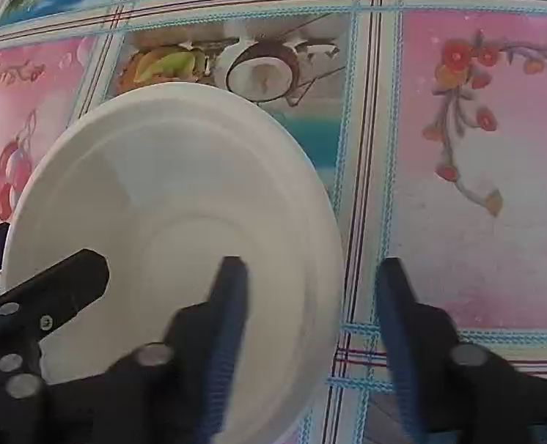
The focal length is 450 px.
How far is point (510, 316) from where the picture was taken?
13.5 cm

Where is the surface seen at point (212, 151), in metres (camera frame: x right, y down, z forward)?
(-0.021, -0.024, 0.151)

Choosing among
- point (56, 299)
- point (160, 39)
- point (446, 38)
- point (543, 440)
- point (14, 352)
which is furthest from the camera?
point (160, 39)

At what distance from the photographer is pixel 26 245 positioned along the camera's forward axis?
158 millimetres

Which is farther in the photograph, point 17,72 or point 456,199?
point 17,72

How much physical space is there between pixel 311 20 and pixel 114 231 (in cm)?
12.2

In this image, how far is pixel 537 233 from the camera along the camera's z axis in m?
0.137

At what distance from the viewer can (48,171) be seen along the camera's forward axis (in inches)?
6.21

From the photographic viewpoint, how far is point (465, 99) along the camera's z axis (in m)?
0.153

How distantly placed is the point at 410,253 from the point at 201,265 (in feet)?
0.253

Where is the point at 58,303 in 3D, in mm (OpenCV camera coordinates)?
(-67, 28, 130)

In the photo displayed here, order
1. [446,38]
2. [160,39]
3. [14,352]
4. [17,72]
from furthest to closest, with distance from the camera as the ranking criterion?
[17,72] > [160,39] > [446,38] > [14,352]

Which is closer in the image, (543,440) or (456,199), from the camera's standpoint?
(543,440)

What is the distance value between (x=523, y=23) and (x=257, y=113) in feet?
0.386

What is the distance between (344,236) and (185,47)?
0.387ft

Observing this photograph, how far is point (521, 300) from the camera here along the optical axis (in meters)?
0.135

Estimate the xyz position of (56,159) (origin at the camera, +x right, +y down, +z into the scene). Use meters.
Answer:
(-0.083, -0.021, 0.157)

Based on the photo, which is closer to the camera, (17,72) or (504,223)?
(504,223)

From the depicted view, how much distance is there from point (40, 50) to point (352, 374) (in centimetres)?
24.8

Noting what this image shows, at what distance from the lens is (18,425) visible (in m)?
0.064

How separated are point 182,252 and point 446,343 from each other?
0.369 ft

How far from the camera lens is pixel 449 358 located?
0.264 feet

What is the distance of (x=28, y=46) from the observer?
244 millimetres
